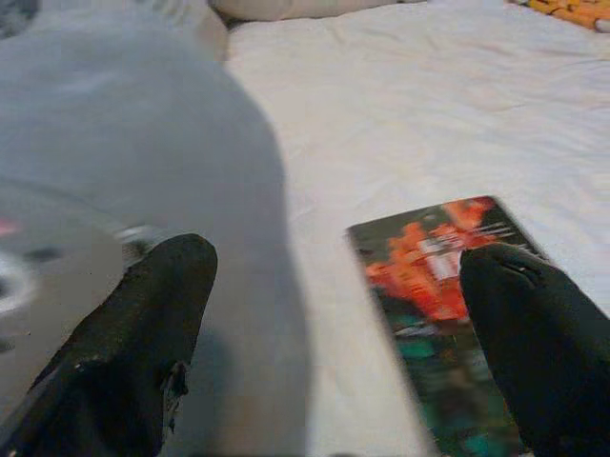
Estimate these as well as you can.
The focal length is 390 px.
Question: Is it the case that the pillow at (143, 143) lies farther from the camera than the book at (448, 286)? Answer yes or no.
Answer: no

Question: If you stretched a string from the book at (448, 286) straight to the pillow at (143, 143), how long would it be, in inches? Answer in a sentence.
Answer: It's about 9.7 inches.

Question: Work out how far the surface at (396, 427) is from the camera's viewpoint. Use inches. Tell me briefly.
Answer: About 9.7 inches.

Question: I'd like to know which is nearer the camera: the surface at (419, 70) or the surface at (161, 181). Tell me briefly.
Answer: The surface at (161, 181), by the look of it.

